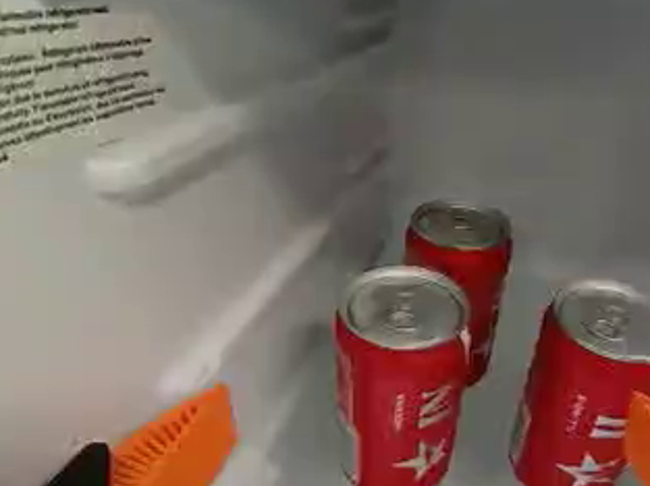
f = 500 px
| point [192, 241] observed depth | 20.0 centimeters |
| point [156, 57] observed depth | 17.1 centimeters |
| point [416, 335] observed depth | 18.6 centimeters |
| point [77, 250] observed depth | 15.5 centimeters |
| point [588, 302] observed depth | 19.9 centimeters |
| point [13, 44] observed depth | 13.2 centimeters |
